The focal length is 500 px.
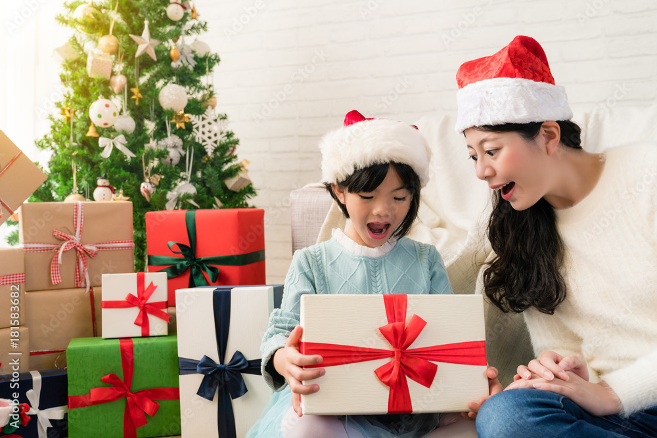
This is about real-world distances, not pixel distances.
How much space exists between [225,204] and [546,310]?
1415 millimetres

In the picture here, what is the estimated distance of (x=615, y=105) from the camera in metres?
2.13

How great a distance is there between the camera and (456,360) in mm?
906

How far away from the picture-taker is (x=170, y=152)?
2.08 metres

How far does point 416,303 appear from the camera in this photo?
3.00 ft

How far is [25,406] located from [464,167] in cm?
162

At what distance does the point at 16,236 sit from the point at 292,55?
5.14 ft

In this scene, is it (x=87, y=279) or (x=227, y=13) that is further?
(x=227, y=13)

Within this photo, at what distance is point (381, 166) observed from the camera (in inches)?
42.7

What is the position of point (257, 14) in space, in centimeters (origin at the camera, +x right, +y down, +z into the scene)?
(-39, -112, 273)

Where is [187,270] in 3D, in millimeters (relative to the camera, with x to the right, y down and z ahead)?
(-467, 170, 1654)

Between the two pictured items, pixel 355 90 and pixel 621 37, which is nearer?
pixel 621 37

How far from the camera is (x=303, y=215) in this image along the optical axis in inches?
70.6

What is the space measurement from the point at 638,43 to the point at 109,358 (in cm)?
232

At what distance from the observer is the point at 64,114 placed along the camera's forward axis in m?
1.98

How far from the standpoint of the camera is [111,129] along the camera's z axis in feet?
6.64

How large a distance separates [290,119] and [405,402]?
2.05 meters

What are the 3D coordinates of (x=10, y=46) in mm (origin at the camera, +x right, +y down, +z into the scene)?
(-1502, -815, 2355)

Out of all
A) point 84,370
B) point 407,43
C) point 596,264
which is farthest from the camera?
point 407,43

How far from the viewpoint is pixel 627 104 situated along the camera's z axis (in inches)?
83.7

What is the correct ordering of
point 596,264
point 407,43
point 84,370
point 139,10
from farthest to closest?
point 407,43, point 139,10, point 84,370, point 596,264

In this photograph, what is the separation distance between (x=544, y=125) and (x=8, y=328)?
5.00 ft

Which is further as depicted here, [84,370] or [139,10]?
[139,10]
